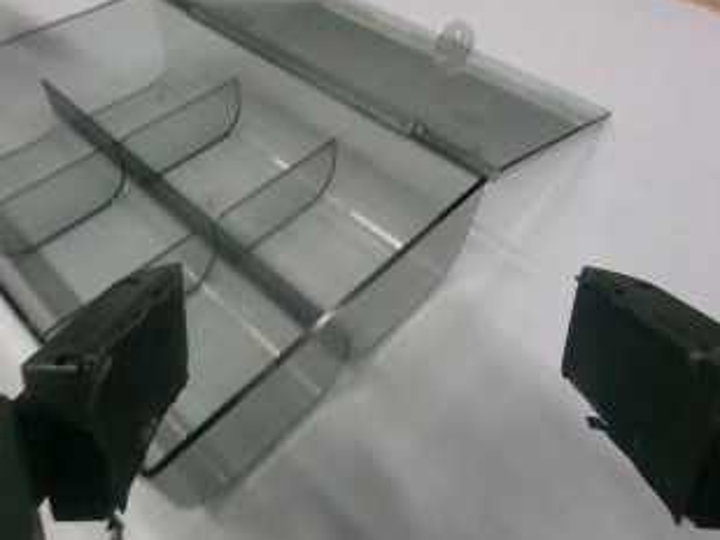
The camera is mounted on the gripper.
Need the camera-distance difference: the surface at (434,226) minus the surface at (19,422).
~0.085 m

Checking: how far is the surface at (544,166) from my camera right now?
~0.231 m

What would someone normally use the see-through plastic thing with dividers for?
It is normally used to store and sort small items in separate compartments.

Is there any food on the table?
No, none is visible.

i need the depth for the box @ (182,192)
~0.207 m

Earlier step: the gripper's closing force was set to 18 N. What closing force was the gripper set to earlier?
The gripper's closing force was set to 18 N.

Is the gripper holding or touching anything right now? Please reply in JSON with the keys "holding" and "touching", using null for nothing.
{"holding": null, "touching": null}

